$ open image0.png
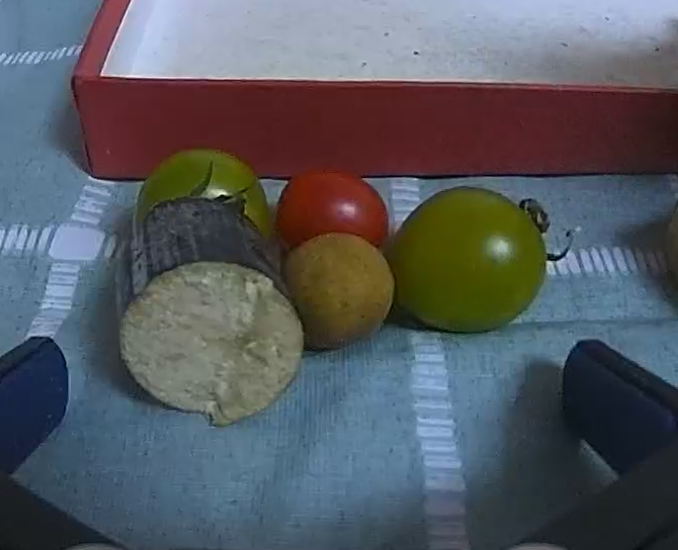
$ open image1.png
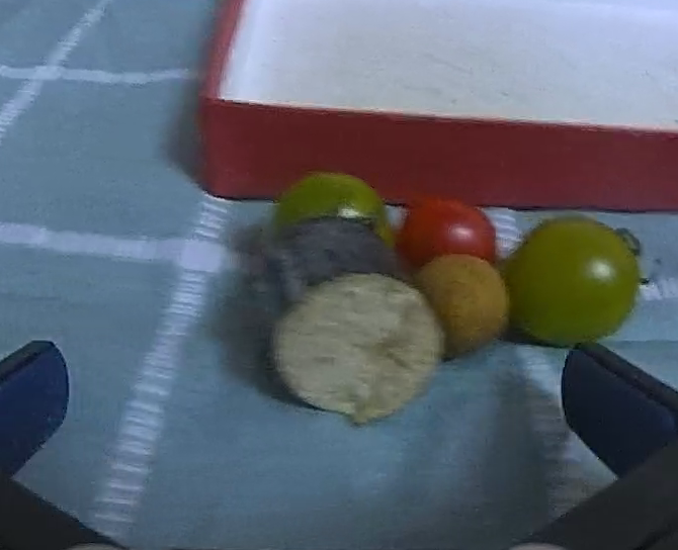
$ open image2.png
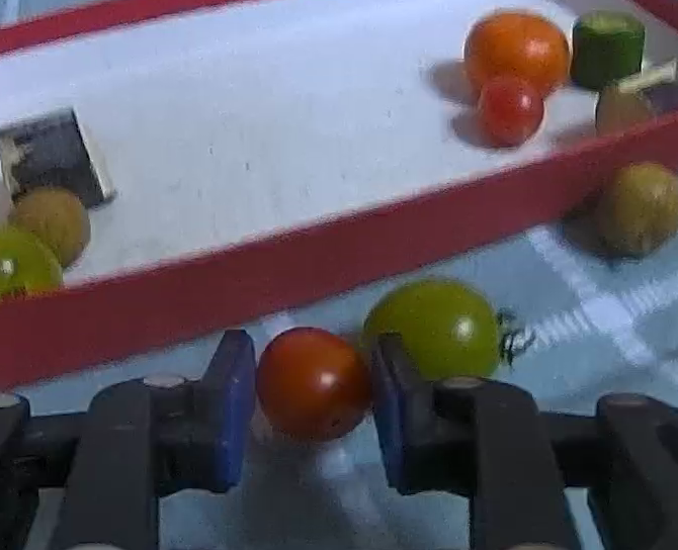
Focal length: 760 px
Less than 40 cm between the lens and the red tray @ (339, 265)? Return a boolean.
true
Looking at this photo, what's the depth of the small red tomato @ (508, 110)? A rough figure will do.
That's 27 cm.
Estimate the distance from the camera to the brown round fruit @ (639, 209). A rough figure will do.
Approximately 22 cm.
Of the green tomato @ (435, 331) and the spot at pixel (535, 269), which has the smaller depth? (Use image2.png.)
That would be the green tomato @ (435, 331).
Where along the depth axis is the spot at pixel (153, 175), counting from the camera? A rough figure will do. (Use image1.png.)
Maybe 24 cm.
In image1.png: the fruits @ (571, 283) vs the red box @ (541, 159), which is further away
The red box sits farther back.
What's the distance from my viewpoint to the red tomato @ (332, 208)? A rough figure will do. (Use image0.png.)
About 18 cm.
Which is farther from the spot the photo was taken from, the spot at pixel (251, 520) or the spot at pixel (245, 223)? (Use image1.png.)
The spot at pixel (245, 223) is deeper.
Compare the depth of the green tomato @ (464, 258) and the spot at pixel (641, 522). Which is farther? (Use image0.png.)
The green tomato @ (464, 258) is further.
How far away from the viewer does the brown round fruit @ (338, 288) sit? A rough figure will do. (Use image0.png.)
Roughly 16 cm.
